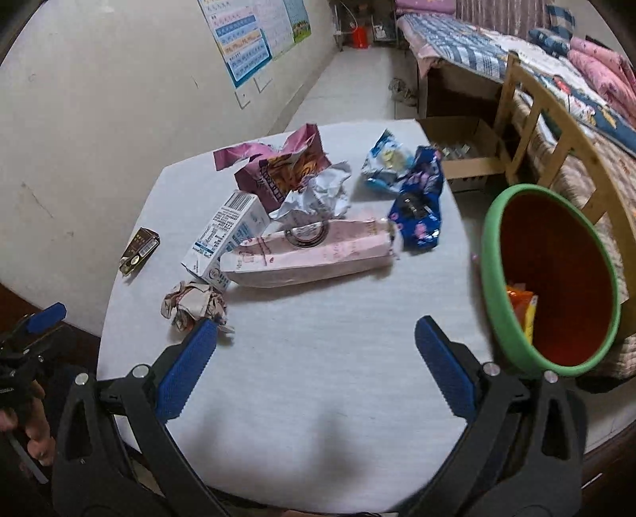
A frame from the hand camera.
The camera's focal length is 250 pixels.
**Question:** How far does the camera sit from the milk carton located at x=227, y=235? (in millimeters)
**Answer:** 246

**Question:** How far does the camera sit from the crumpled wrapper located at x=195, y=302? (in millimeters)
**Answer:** 203

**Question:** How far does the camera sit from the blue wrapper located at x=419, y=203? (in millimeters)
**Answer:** 248

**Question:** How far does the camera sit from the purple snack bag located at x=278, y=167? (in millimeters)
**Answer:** 271

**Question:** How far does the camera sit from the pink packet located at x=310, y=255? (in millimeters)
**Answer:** 234

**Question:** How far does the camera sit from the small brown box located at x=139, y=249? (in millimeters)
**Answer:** 319

